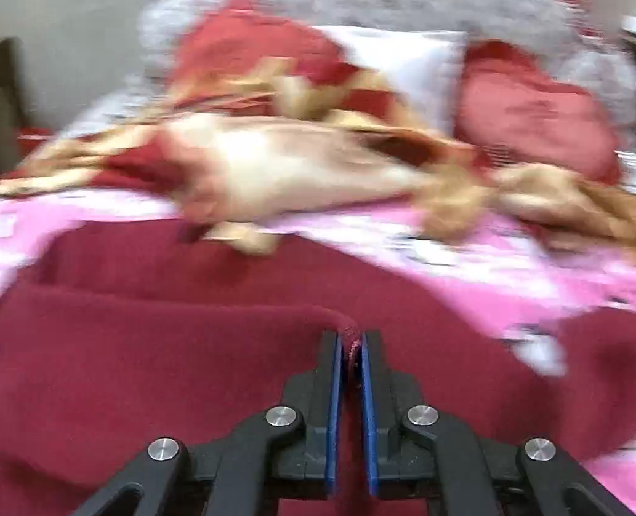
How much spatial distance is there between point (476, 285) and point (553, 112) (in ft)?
1.913

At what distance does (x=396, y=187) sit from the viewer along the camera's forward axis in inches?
13.68

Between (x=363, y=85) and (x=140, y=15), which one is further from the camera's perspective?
(x=140, y=15)

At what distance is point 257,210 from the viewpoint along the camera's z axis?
12.34 inches

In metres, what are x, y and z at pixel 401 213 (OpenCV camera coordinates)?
(0.077, -0.041, 0.342)

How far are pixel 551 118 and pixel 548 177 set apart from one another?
1.191ft

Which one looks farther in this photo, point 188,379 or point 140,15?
point 140,15

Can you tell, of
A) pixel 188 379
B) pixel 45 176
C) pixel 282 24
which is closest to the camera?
pixel 188 379

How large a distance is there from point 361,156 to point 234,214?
0.132 metres

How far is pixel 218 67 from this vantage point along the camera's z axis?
2.039 ft

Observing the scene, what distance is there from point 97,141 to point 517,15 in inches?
34.04

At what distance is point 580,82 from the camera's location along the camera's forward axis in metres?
0.668

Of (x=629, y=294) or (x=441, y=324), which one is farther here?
(x=629, y=294)

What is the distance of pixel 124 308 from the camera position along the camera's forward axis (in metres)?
0.201

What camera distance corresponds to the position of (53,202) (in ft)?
1.143

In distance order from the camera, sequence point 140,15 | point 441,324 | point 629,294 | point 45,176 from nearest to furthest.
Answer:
point 441,324 → point 629,294 → point 45,176 → point 140,15

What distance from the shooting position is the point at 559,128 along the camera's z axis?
1.973 feet

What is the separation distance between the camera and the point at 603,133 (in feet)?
1.933

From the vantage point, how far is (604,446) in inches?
6.35

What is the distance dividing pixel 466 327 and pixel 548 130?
576 millimetres

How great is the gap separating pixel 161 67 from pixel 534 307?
93.2 cm

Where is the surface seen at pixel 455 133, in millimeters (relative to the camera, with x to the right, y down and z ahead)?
(280, -257, 711)

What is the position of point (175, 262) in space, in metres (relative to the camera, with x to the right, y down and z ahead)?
(-0.109, 0.004, 0.275)
